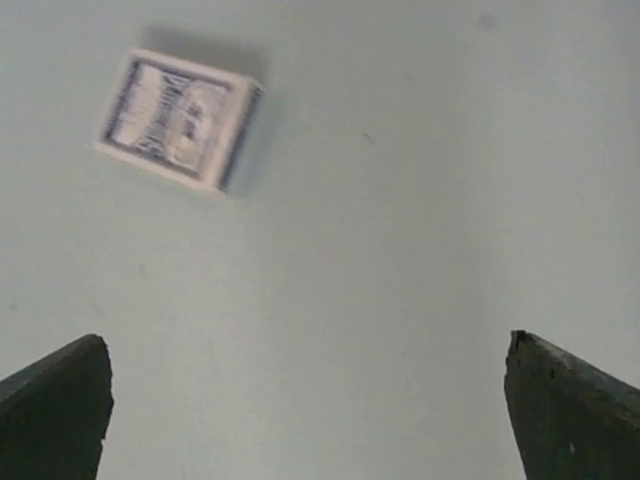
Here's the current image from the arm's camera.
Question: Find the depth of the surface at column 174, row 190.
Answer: Approx. 39.3 centimeters

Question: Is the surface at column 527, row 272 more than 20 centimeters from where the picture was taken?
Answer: Yes

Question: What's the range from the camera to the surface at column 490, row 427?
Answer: Approx. 29.8 centimeters

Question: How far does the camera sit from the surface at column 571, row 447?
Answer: Approx. 11.1 centimeters

